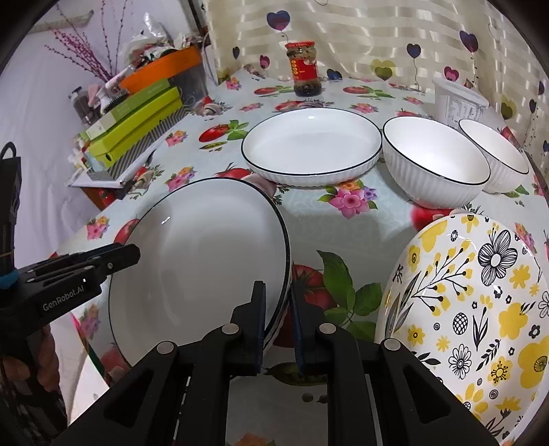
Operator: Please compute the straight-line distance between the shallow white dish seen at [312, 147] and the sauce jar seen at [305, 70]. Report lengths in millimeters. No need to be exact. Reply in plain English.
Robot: Straight-line distance, the shallow white dish seen at [312, 147] to the sauce jar seen at [305, 70]: 246 millimetres.
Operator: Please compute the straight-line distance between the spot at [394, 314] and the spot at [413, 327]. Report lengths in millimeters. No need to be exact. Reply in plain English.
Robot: Straight-line distance, the spot at [394, 314] to the spot at [413, 327]: 37 millimetres.
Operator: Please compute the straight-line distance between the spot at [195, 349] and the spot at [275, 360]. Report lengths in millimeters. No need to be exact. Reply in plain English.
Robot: Straight-line distance, the spot at [195, 349] to the spot at [275, 360]: 82 millimetres.
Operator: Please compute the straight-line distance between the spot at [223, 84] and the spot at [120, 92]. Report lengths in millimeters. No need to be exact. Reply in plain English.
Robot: Straight-line distance, the spot at [223, 84] to the spot at [120, 92]: 405 millimetres.
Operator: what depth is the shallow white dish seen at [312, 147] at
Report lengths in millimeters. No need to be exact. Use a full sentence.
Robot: The shallow white dish seen at [312, 147] sits 264 millimetres from the camera.
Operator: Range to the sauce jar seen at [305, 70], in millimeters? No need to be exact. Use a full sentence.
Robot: The sauce jar seen at [305, 70] sits 347 millimetres from the camera.
